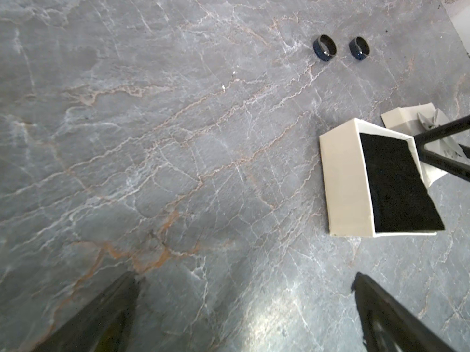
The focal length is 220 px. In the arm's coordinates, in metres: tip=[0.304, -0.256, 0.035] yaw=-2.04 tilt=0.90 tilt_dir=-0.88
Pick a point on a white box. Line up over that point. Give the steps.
White box: at (346, 181)
Spot straight below the gripper: (222, 274)
Gap right in the image ≈ 0.078 m
Gap up in the image ≈ 0.051 m
Image right, in the arm's axes = (cos(yaw), sin(yaw)) = (cos(-2.04), sin(-2.04)) = (-0.452, -0.892)
Image up, in the arm's axes = (-sin(yaw), cos(yaw)) = (0.892, -0.452)
Move = gap right × image right + gap up × image up = 0.078 × (-0.452, -0.892) + 0.051 × (0.892, -0.452) = (0.010, -0.093) m
Target = tip + move = (0.304, -0.256) + (0.010, -0.093) = (0.314, -0.349) m
Distance to move = √(0.010² + (-0.093)²) = 0.094 m
Lined up already (within 0.02 m)? 0.094 ≥ 0.02, so no
